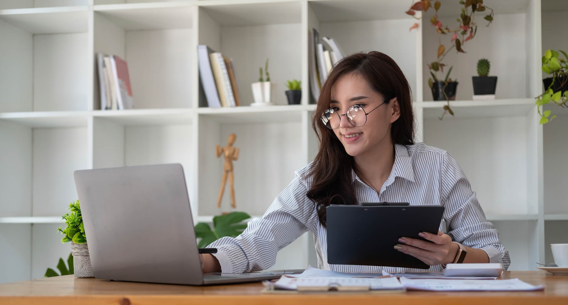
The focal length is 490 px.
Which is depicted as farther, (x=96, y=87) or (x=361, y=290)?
(x=96, y=87)

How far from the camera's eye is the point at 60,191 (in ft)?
9.01

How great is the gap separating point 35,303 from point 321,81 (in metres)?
1.69

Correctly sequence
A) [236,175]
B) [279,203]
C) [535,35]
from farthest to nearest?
[236,175] > [535,35] > [279,203]

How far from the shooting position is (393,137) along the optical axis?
1.66 metres

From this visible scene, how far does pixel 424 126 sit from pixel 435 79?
0.35m

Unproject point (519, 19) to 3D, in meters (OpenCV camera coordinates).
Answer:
(1.19, -0.67, 2.47)

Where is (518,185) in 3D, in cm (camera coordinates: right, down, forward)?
(117, 17, 246)

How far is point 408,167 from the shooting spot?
151 centimetres

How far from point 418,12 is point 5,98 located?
6.96 ft

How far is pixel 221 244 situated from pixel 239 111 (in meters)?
1.14

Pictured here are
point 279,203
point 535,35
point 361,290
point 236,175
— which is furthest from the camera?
point 236,175

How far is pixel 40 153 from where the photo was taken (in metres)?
2.78

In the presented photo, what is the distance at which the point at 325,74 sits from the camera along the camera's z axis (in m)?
2.26

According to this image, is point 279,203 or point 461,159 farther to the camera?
point 461,159

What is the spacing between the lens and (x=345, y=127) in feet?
4.83

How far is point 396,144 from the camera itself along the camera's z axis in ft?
5.35

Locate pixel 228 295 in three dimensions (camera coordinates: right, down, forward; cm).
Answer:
(-9, 22, 75)

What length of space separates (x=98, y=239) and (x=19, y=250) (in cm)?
198

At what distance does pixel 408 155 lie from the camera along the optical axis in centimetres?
158

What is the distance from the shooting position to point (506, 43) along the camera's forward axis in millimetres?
2477

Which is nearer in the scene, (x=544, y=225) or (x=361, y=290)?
(x=361, y=290)

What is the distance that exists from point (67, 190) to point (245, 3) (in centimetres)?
144
